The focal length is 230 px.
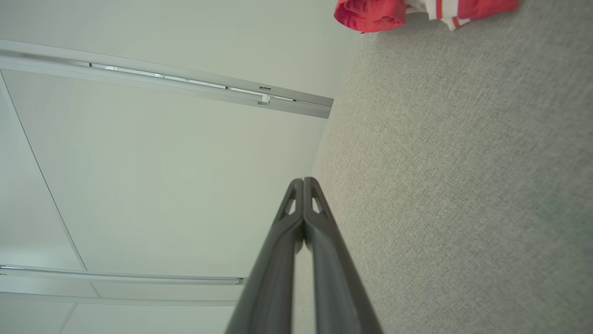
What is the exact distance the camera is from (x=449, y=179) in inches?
6.37

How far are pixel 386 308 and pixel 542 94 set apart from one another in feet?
0.655

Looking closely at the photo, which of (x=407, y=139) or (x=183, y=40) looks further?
(x=183, y=40)

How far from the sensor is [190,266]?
1.051 m

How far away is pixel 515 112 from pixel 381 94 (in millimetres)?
152

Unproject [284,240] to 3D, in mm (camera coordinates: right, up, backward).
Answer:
(-3, -24, -73)

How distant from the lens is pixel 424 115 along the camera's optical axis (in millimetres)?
193

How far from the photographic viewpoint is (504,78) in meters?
0.133

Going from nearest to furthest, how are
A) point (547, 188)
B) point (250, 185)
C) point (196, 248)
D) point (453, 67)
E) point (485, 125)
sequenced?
point (547, 188) < point (485, 125) < point (453, 67) < point (250, 185) < point (196, 248)

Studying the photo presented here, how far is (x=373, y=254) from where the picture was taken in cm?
23.5

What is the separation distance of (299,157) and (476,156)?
72.2 cm

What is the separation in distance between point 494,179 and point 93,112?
90.4cm

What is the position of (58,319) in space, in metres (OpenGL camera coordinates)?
(-1.117, -0.735, -1.007)

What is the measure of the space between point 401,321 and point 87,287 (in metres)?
1.429

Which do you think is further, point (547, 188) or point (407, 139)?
point (407, 139)

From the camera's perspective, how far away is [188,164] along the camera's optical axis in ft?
2.575

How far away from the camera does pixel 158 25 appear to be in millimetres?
587

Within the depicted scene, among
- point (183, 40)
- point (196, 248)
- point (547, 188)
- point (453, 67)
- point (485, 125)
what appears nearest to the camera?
point (547, 188)

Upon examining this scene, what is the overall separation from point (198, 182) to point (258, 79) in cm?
42.2

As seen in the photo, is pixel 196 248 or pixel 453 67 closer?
pixel 453 67

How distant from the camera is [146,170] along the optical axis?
77.6 centimetres

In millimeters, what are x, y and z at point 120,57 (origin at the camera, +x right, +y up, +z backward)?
(-469, 287, -606)

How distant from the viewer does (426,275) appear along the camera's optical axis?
0.171m
